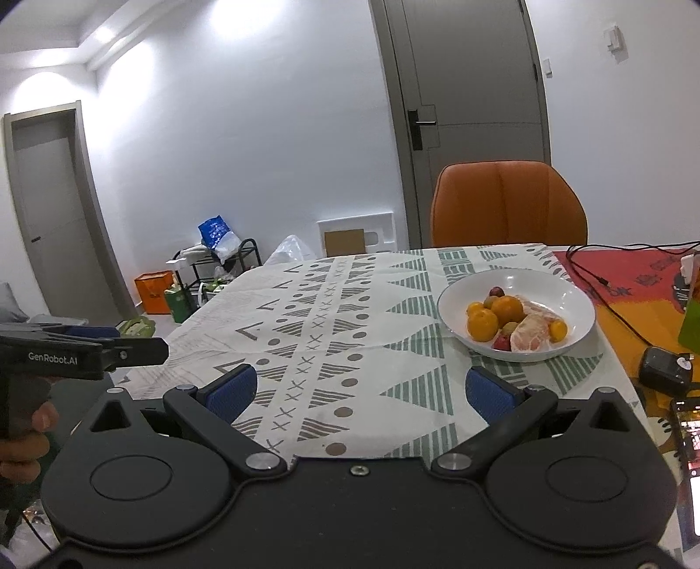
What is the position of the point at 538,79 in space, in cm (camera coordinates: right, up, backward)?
(99.9, 116.5, -133.9)

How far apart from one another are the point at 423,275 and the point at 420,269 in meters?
0.031

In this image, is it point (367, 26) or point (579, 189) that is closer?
point (579, 189)

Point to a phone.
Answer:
(687, 438)

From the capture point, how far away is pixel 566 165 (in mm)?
1346

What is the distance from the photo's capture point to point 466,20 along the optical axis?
128.0 centimetres

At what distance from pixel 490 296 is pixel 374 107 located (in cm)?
157.9

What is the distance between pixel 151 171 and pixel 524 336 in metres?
2.621

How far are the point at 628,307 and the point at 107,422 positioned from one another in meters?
0.571

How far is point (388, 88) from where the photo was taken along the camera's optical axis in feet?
5.098

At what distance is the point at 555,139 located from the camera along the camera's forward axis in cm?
140.9

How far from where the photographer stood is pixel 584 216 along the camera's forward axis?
75.6cm

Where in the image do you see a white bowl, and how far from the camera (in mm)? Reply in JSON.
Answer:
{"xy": [573, 302], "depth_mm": 364}

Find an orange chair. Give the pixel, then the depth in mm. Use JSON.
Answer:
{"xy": [508, 206], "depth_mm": 866}

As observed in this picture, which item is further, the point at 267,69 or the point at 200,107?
the point at 200,107

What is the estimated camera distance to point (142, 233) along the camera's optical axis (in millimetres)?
2260

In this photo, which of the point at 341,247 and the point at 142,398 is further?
the point at 341,247

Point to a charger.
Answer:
[665, 372]

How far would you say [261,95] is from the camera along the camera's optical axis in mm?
1676

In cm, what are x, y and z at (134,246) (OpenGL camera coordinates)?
(-195.0, 36.9, -233.5)

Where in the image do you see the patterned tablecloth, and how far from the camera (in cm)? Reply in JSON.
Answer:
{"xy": [333, 315], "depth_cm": 48.6}

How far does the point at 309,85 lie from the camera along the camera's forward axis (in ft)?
5.298
